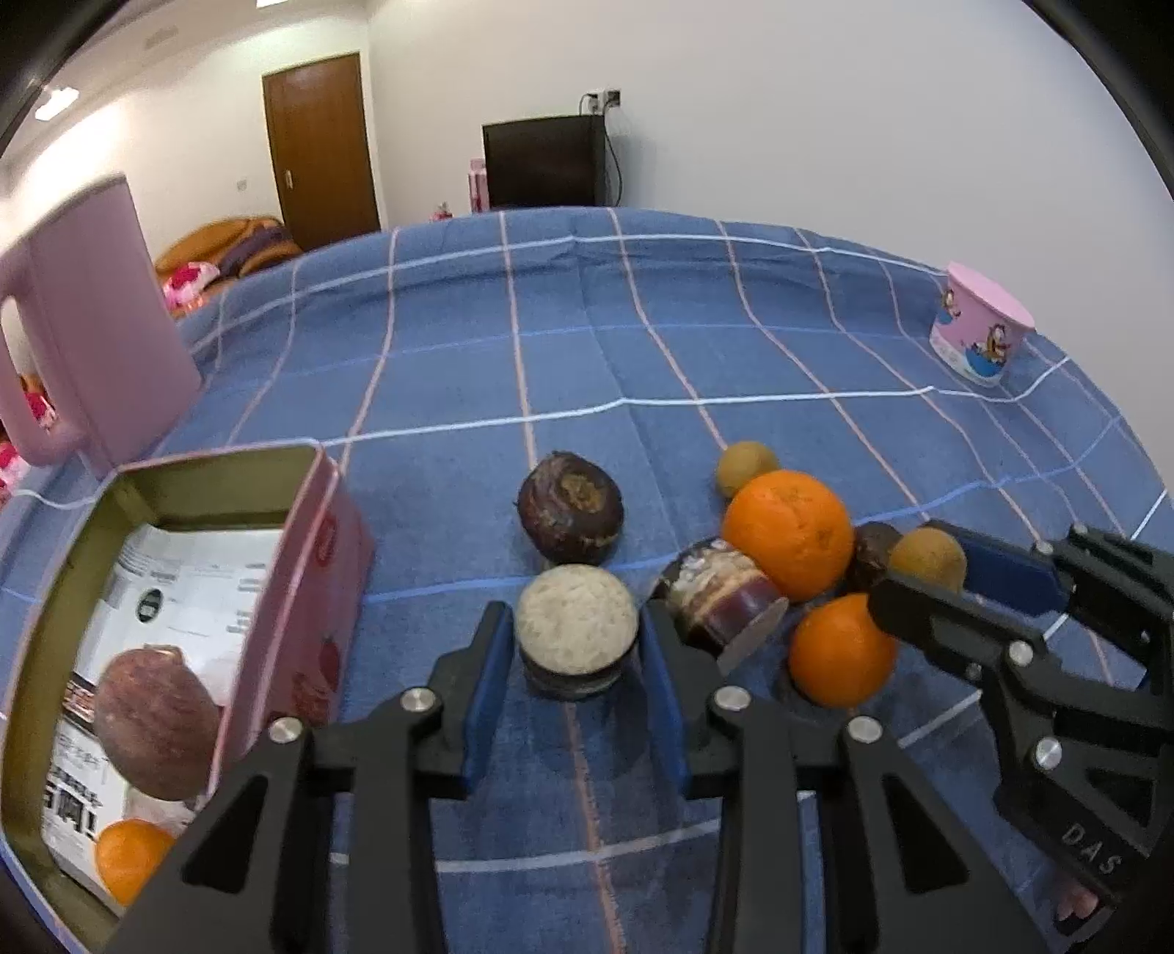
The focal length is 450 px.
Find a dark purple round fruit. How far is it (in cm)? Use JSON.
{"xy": [571, 507], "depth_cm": 14.5}
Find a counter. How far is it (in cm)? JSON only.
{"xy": [661, 353], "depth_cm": 25.8}
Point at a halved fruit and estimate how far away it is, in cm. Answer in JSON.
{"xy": [574, 632], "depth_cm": 10.8}
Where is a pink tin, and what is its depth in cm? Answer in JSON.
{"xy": [309, 588], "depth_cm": 11.3}
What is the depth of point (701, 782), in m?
0.064
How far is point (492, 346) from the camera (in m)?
0.267
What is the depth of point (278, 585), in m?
0.099
